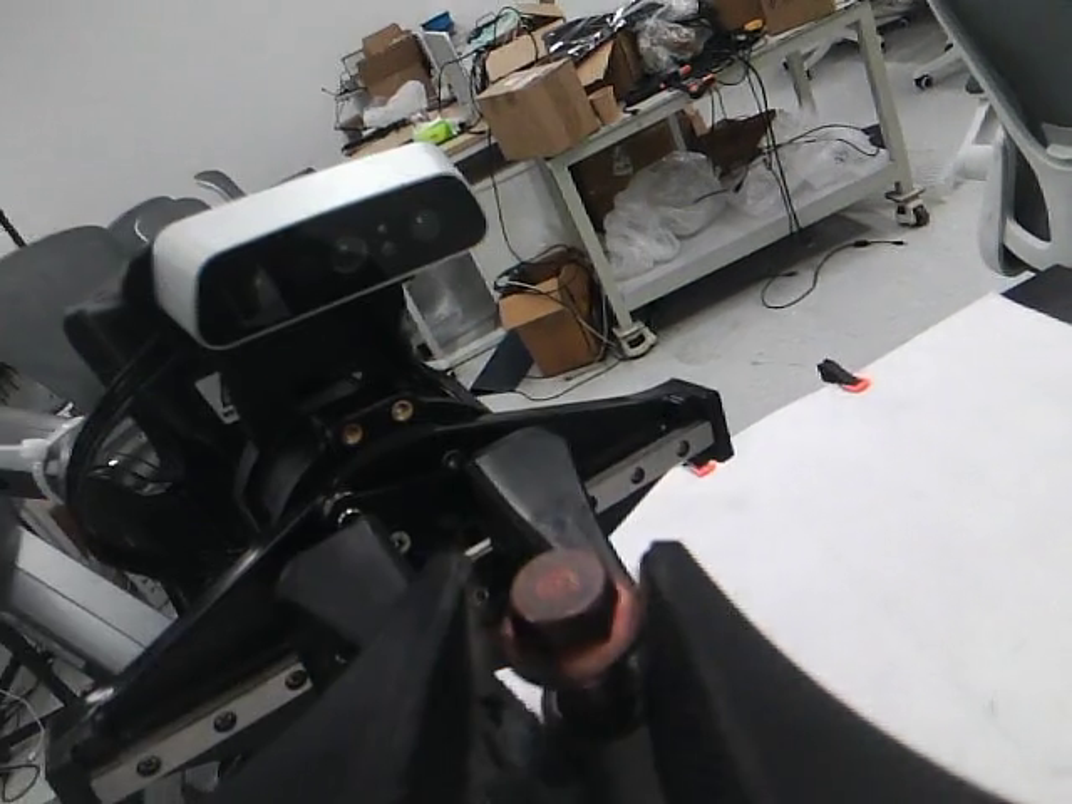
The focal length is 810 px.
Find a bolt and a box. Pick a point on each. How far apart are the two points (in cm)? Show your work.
Bolt: pixel (225, 721), depth ≈ 18.3 cm
Box: pixel (538, 113), depth ≈ 204.4 cm
Offset across the image ≈ 70.9 cm
Depth offset = 204.4 - 18.3 = 186.1 cm
Straight-line distance = √(offset across the image² + depth offset²) = √(70.9² + 186.1²) = 199.1 cm
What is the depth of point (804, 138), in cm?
237.9
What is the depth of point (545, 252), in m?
2.596
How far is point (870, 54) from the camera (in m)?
2.143
